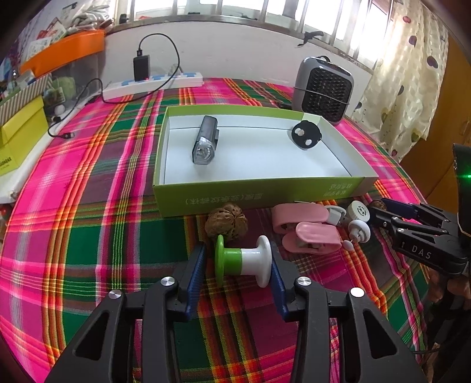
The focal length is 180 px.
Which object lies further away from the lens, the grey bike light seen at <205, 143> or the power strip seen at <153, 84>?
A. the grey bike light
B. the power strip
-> B. the power strip
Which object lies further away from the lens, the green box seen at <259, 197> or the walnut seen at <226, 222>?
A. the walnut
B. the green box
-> B. the green box
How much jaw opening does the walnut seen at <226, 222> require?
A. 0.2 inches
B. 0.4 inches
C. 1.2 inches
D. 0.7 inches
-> C. 1.2 inches
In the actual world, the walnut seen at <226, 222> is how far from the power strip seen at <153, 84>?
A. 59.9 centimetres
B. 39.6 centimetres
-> B. 39.6 centimetres
